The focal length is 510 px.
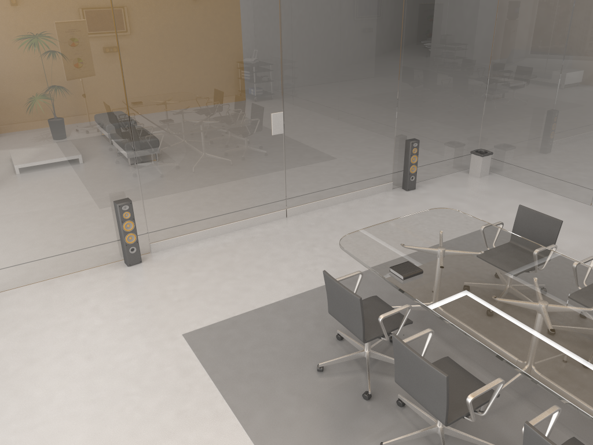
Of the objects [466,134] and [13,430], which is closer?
[13,430]

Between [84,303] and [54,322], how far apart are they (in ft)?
1.06

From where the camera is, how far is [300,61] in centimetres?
573

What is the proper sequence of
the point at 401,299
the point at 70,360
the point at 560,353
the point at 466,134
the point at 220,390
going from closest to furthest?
1. the point at 560,353
2. the point at 220,390
3. the point at 70,360
4. the point at 401,299
5. the point at 466,134

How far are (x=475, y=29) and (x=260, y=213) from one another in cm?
388

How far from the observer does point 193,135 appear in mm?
5383

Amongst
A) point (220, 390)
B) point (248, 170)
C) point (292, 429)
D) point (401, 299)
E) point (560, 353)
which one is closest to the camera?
point (560, 353)

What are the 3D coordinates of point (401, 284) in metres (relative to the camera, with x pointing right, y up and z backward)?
(0.73, -0.43, -3.59)

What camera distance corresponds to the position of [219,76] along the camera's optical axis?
5303mm

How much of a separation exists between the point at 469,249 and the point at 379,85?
10.1 feet

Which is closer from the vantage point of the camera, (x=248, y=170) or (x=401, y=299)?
(x=401, y=299)

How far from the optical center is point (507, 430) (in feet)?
10.9

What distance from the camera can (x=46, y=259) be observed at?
5056 millimetres

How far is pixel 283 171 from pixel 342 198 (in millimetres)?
1025

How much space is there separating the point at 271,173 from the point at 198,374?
2.83 m

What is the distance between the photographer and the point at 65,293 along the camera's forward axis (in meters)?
4.90

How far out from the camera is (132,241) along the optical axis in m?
5.26

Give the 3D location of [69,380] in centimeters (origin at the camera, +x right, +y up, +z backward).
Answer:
(-169, -117, -382)

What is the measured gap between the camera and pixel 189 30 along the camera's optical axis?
499 centimetres

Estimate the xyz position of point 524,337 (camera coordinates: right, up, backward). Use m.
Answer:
(1.35, -0.68, -3.03)

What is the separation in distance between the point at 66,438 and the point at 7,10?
336 cm

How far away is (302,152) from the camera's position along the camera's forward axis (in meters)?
6.17

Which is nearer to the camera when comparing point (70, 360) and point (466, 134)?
point (70, 360)
